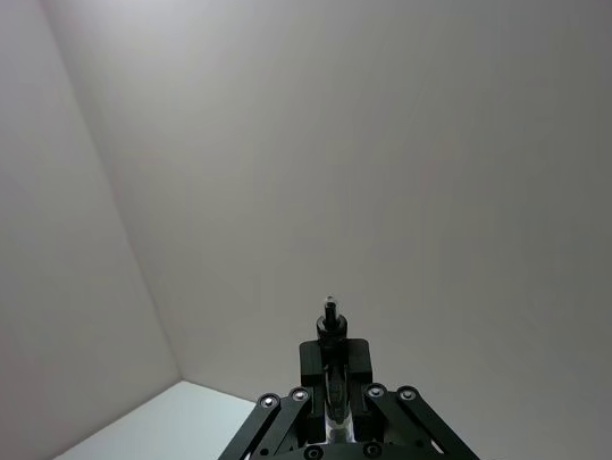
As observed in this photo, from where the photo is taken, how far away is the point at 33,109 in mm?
847

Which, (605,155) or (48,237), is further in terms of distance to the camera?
(48,237)

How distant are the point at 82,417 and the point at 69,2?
77.6cm

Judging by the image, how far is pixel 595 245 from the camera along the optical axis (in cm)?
35.4

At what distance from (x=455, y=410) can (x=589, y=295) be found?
228 millimetres

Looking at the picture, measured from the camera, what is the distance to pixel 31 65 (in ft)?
2.79

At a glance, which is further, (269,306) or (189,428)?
(189,428)

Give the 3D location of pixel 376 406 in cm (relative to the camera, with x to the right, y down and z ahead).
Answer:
(2.3, 5.8, 14.7)

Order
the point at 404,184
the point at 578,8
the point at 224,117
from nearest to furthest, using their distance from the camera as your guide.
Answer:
the point at 578,8
the point at 404,184
the point at 224,117

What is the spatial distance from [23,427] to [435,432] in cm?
92.3

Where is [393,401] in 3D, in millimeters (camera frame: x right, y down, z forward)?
(29, 57, 148)

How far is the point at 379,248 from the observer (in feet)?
1.70

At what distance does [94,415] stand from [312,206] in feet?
2.18

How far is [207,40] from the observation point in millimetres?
593

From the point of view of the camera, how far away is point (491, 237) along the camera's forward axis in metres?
0.42

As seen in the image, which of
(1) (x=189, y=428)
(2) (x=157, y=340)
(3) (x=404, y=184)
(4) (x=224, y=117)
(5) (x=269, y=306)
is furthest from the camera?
(2) (x=157, y=340)

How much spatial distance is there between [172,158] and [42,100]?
324mm

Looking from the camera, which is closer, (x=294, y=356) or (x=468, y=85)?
(x=468, y=85)

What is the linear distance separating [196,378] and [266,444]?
940 mm

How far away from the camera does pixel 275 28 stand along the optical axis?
51.1cm

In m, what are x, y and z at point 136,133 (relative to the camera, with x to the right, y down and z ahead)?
(-0.301, -0.173, 0.804)

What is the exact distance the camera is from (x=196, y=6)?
0.58 meters

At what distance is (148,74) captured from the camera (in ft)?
2.33
